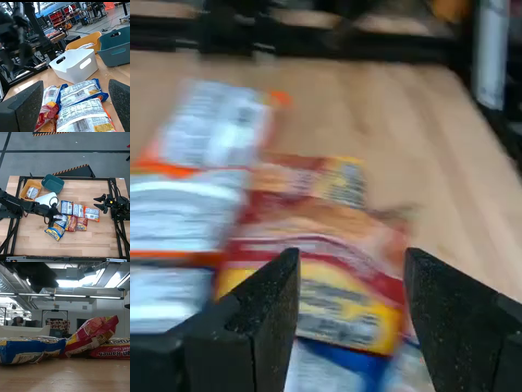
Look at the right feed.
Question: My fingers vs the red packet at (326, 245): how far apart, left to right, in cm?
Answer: 0.5 centimetres left or so.

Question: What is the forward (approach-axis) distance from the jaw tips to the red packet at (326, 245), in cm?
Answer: The red packet at (326, 245) is 11.6 centimetres ahead.

